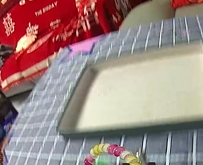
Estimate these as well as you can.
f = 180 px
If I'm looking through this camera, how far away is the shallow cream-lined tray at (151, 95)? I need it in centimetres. Approximately 33.6 centimetres
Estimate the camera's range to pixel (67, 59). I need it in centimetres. Approximately 67.3 centimetres
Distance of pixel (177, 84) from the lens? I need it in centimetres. Approximately 32.7 centimetres
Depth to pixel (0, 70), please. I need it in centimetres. Approximately 172.6 centimetres
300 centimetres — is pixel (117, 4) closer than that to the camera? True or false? True
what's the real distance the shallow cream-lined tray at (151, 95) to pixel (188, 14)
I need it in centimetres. Approximately 70.7 centimetres
